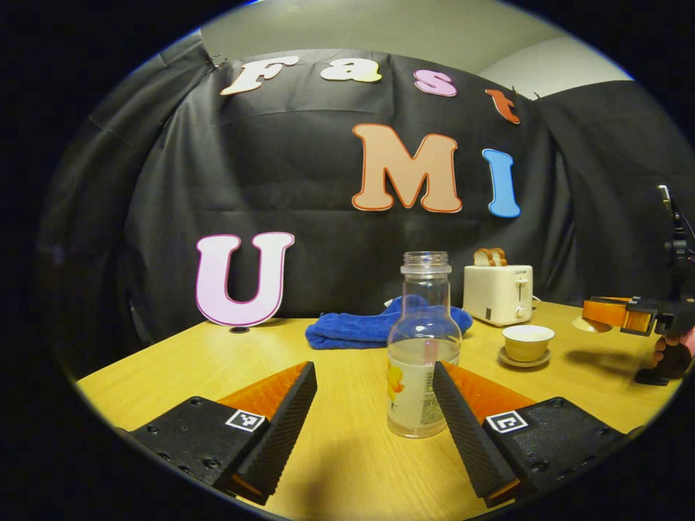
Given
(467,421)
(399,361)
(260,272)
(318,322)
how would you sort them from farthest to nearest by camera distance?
1. (260,272)
2. (318,322)
3. (399,361)
4. (467,421)

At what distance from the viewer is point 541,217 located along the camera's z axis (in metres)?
0.708

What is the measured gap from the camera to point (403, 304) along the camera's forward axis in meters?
0.165

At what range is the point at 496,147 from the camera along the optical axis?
0.697m

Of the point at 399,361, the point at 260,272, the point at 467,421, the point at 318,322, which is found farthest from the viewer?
the point at 260,272

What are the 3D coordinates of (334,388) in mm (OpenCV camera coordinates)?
(-23, 186, 256)

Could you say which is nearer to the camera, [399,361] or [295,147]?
[399,361]

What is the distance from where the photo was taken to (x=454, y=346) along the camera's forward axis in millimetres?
144

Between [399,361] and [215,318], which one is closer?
[399,361]

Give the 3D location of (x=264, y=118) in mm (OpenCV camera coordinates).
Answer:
(-317, -568, 644)

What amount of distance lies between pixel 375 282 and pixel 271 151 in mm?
586

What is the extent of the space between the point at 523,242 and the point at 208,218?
1.145 metres

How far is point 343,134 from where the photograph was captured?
25.35 inches

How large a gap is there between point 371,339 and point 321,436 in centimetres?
26.2

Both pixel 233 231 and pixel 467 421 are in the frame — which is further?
pixel 233 231

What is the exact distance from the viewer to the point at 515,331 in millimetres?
283

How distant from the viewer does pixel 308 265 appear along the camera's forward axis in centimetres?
68.1

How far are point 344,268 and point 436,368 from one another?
0.563 meters

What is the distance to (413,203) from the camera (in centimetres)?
66.4

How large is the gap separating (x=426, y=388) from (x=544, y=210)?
1025 millimetres

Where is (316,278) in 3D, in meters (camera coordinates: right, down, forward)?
(-0.095, 0.059, 0.684)

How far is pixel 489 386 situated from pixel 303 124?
84.1 cm

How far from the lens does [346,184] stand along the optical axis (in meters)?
0.658
